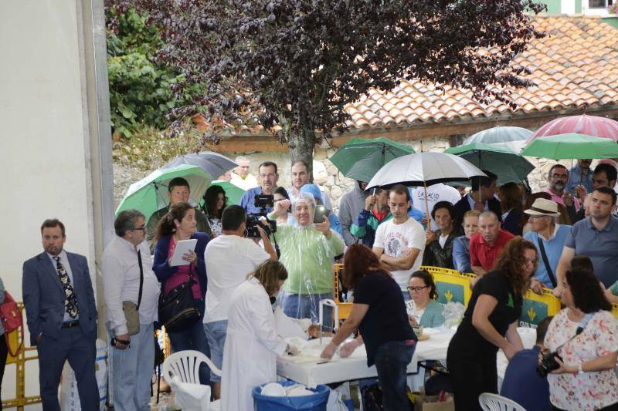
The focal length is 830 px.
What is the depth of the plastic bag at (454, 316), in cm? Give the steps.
Edge pixels: (453, 301), (453, 328)
True size: about 24.4 cm
Size in pixels = 328 - 301 = 27 px
Distance from the camera = focal length * true size / size in pixels = 830 * 24.4 / 27 = 750.1 cm
